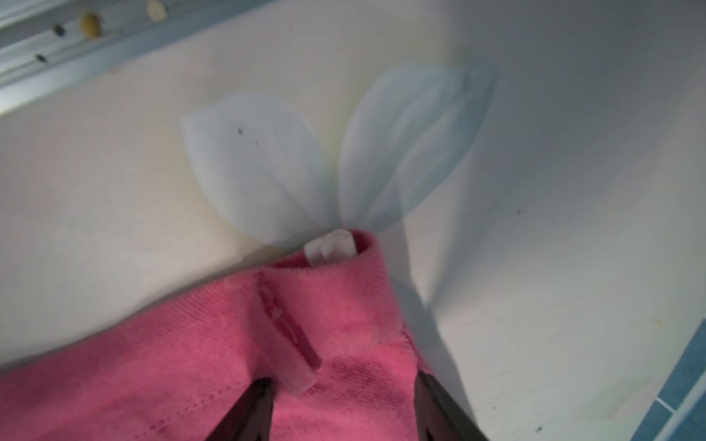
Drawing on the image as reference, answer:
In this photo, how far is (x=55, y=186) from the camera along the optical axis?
2.32 inches

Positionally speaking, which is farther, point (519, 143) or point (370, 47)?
point (519, 143)

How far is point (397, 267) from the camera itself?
0.097 meters

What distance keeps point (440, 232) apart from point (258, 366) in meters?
0.081

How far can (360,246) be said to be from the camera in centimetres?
8.3

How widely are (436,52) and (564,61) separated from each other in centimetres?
4.4

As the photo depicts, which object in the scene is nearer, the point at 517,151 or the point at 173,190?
the point at 173,190

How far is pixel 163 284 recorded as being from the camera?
2.94 inches

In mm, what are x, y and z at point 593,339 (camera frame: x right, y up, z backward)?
(154, -71, -164)

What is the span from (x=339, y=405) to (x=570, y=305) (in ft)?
0.436

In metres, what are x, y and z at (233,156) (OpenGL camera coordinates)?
(-0.032, 0.016, -0.067)

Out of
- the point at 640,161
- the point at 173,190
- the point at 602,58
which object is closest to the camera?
the point at 173,190

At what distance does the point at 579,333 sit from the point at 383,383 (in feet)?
0.438

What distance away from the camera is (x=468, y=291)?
11.3 cm

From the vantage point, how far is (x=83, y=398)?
0.254 ft

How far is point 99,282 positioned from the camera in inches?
2.73

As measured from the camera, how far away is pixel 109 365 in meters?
0.076

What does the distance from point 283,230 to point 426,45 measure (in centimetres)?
6.3

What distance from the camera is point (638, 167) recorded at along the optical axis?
4.42 inches

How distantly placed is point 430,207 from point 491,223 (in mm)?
29

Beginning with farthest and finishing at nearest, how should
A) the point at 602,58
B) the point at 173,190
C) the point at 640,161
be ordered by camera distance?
the point at 640,161 > the point at 602,58 > the point at 173,190

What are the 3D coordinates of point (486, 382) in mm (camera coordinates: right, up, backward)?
(80, -91, -150)
